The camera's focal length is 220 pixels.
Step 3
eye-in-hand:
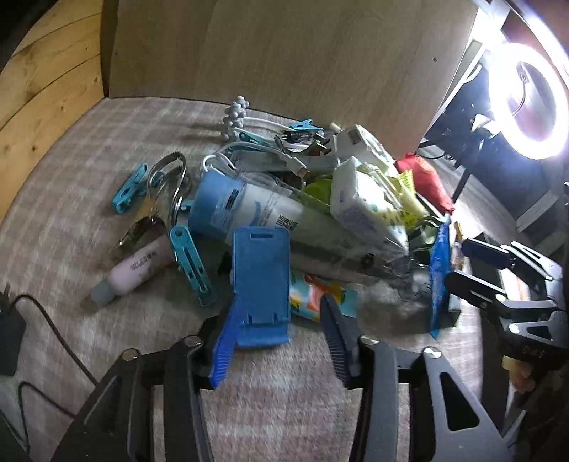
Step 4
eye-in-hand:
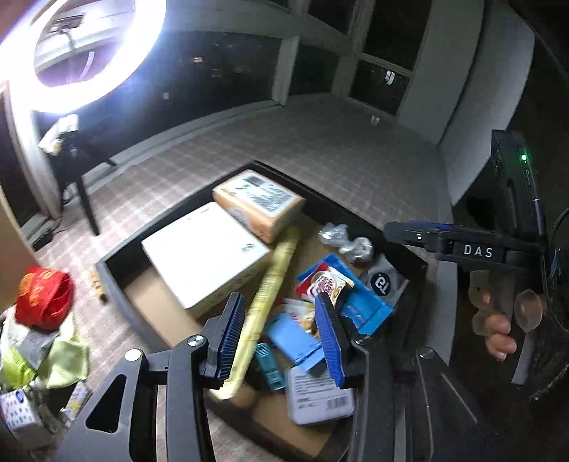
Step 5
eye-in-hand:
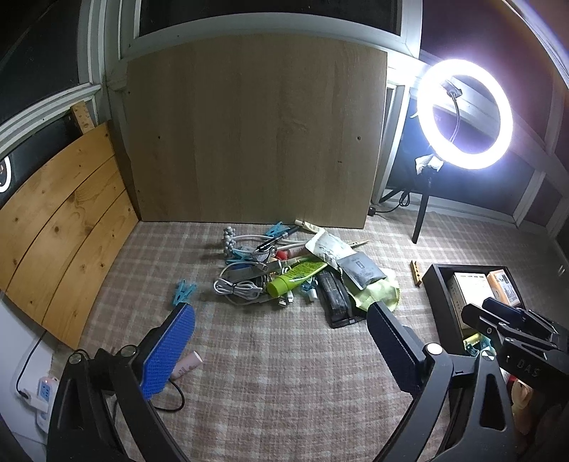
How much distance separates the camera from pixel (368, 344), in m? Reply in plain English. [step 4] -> Approximately 0.070 metres.
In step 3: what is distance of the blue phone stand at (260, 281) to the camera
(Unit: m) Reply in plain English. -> Approximately 0.129 metres.
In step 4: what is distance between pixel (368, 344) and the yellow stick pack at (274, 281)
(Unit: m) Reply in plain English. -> roughly 0.201 metres
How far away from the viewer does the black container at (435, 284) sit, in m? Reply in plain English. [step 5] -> The camera is 0.338 metres from the black container at (435, 284).
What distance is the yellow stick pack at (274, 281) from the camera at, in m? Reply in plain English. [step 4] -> Approximately 0.267 metres.
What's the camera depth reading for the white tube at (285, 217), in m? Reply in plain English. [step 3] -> Depth: 0.139 metres.
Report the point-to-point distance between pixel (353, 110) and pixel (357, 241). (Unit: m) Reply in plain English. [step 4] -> About 1.097 metres.
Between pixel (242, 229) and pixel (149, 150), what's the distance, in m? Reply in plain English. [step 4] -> Around 0.391 metres, point to point.
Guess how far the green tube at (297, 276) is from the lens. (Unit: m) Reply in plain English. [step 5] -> Looks like 0.349 metres.
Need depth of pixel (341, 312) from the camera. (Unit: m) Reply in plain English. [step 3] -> Its depth is about 0.162 metres.
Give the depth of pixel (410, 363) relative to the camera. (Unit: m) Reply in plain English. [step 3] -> I'd say 0.062 metres.
